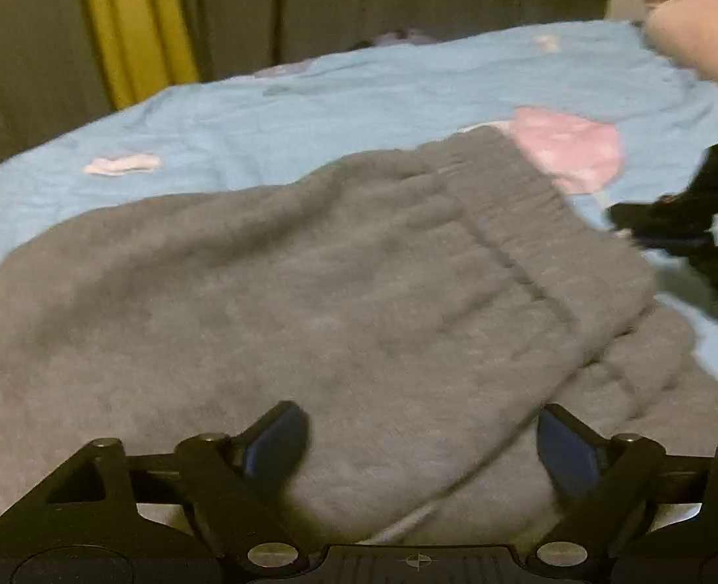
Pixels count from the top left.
### is the spot at pixel (208, 126) further away than 800 millimetres from cam
Format: JSON
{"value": false}

### From the blue bedsheet at (349, 110), how far is the spot at pixel (28, 138)? Report lengths in millimetres. Format: JSON
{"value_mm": 1009}

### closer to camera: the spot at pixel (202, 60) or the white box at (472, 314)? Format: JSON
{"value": null}

### Could you tell me how far apart the spot at pixel (305, 8) and the spot at pixel (364, 108) really are? Report lengths in millimetres. Format: JSON
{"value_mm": 853}

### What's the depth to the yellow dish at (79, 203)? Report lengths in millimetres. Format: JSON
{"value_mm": null}

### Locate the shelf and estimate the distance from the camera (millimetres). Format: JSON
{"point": null, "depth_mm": null}

